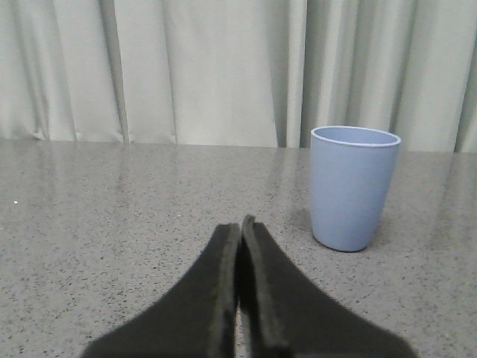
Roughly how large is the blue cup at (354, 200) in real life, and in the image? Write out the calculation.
Real size ≈ 12.1 cm
Edge pixels: (354, 251), (356, 127)
Size in the image = √((356 - 354)² + (251 - 127)²) = 124 px
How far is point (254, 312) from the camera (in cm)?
7.9
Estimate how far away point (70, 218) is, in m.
0.383
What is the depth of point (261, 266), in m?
0.089
